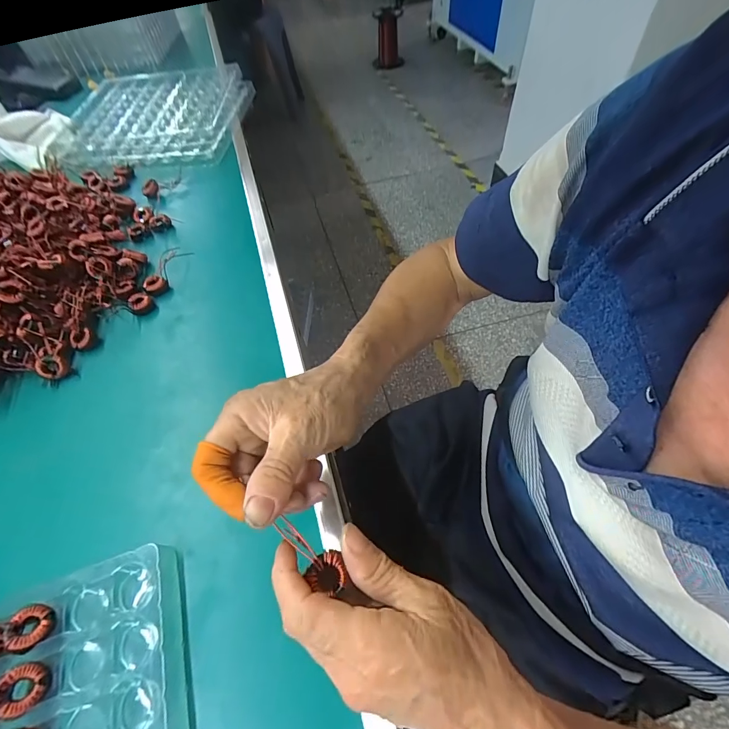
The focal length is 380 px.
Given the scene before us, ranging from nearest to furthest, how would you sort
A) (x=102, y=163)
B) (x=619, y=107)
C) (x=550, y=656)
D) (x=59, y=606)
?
(x=619, y=107)
(x=59, y=606)
(x=550, y=656)
(x=102, y=163)

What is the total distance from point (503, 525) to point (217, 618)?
0.248 meters

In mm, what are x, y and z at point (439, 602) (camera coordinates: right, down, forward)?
(38, 121, 195)

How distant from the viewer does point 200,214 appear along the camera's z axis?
564 millimetres

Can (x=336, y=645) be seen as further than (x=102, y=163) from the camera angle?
No

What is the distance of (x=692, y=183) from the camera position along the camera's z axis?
0.599ft

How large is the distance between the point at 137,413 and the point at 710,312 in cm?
42.9

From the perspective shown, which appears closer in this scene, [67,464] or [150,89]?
[67,464]

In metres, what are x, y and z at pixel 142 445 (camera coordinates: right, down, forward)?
(-0.206, 0.075, 0.354)

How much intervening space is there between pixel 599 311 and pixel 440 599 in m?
0.187

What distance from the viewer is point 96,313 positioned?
42.7 centimetres

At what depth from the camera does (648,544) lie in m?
0.222

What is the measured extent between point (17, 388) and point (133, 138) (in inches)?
18.03

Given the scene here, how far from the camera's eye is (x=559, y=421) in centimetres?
27.5

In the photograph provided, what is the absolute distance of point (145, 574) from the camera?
0.935 ft

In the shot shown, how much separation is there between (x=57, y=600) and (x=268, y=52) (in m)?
1.899

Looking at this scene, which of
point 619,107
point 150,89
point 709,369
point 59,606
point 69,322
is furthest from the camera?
point 150,89

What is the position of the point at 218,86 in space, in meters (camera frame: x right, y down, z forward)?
(-0.273, -0.520, 0.715)

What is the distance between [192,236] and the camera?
537 mm

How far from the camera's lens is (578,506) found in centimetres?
26.4

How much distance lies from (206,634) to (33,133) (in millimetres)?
858

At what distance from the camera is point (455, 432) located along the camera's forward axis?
0.425m

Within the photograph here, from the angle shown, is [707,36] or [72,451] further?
[72,451]
